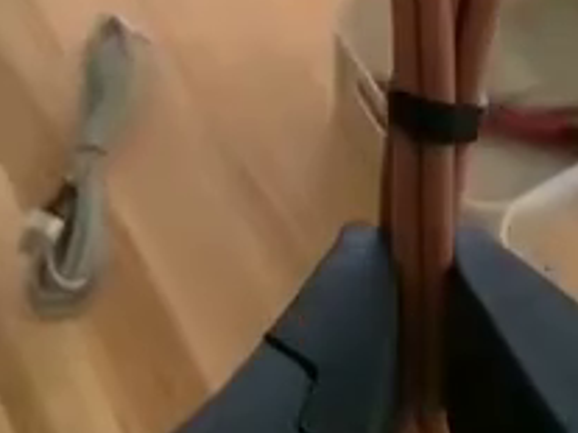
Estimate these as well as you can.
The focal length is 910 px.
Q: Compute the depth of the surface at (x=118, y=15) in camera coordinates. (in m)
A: About 0.537 m
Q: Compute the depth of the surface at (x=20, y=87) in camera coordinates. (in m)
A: About 0.512 m
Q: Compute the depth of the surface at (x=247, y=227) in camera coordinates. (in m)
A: About 0.486 m
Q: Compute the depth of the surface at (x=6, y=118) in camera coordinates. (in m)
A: About 0.503 m
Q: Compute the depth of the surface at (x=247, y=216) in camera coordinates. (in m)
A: About 0.488 m
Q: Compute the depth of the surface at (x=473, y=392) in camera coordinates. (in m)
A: About 0.082 m
